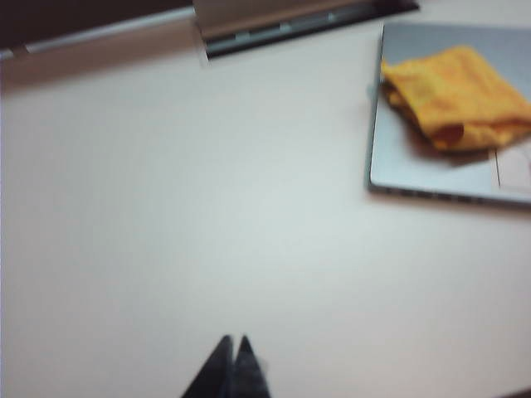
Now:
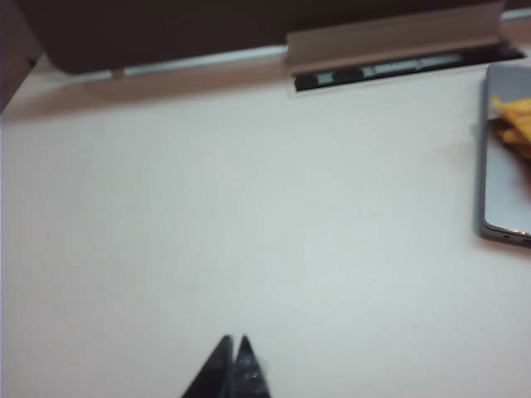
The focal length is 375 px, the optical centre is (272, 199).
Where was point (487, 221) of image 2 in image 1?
[373, 179]
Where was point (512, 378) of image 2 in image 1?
[389, 306]
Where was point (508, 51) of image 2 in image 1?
[406, 3]
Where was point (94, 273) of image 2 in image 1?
[36, 268]
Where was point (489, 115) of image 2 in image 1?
[380, 77]
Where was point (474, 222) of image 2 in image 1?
[365, 180]
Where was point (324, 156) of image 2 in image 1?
[240, 128]
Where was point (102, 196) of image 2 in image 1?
[29, 191]
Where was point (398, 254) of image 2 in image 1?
[305, 216]
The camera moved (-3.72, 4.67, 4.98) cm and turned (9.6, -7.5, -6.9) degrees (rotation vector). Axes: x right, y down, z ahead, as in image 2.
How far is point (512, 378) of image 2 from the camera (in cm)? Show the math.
Match in image 1: (389, 306)
Lens distortion: small
Corrected for the turn = (389, 306) rotated by (-9.6, 7.5, 6.9) degrees = (436, 404)
Disparity in x = 436 - 512 = -76 px
Pixels from centre = 436 - 272 = 164 px
Depth = (focal length × move right - pixels from centre × move ahead) / disparity = (375 × (-3.72) - 164 × 4.98) / (-76) = (-1395 - 816.72) / (-76) = -2211.72 / (-76) = 29.1 cm
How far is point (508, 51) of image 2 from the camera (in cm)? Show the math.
Match in image 1: (406, 3)
Lens distortion: small
Corrected for the turn = (406, 3) rotated by (-9.6, 7.5, 6.9) degrees = (472, 88)
Disparity in y = 88 - 51 = 37 px
Pixels from centre = 88 - 199 = -111 px
Depth = (focal length × move down - pixels from centre × move ahead) / disparity = (375 × 4.67 - (-111) × 4.98) / 37 = (1751.25 - (-552.78)) / 37 = 2304.03 / 37 = 62.3 cm
